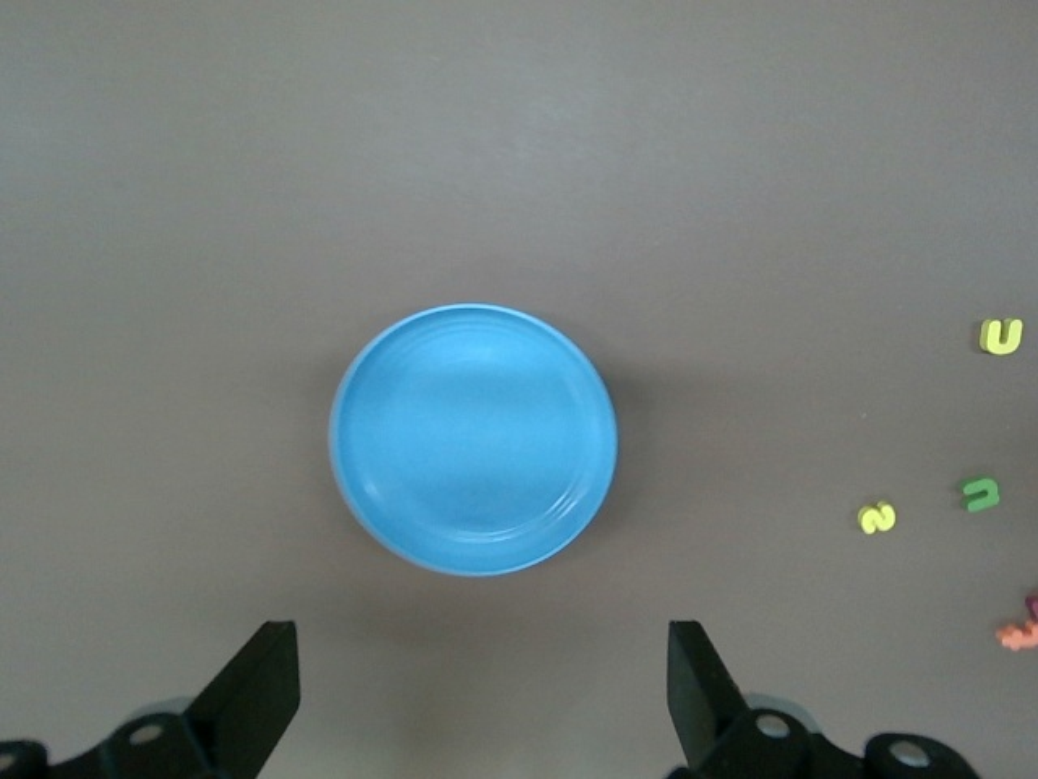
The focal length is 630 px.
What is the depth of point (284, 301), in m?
0.44
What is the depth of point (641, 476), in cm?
46.5
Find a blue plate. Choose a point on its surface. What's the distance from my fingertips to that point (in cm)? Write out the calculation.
Where the fingertips would meet: at (484, 634), depth ≈ 16.4 cm
Blue plate: at (474, 426), depth ≈ 45.0 cm
Ahead = object depth − fingertip depth = 45.0 − 16.4 = 28.6 cm
Right of the fingertips ≈ -2.5 cm
Down from the fingertips ≈ -4.1 cm
Distance = √(ahead² + right² + down²) = √(28.6² + (-2.5)² + (-4.1)²) = 29.0 cm
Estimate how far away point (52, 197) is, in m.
0.42
